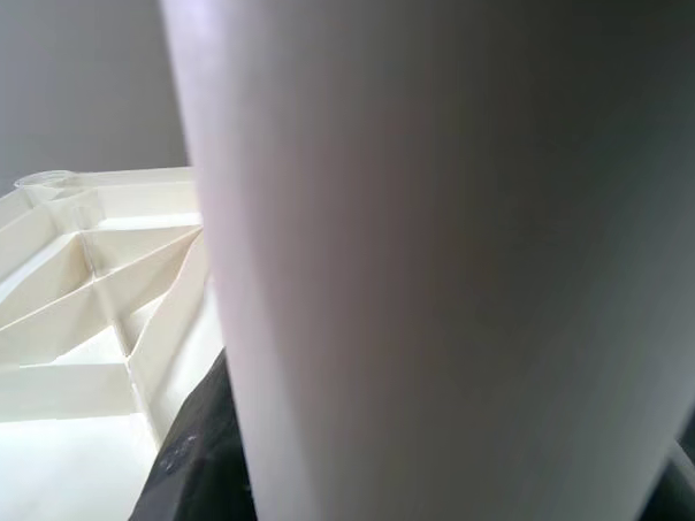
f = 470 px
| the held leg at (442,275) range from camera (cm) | 5.0 |
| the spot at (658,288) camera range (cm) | 5.1 |
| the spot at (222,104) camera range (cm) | 6.5 |
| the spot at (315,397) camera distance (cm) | 5.8 |
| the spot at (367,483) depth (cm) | 6.1 |
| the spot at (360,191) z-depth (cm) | 5.0 |
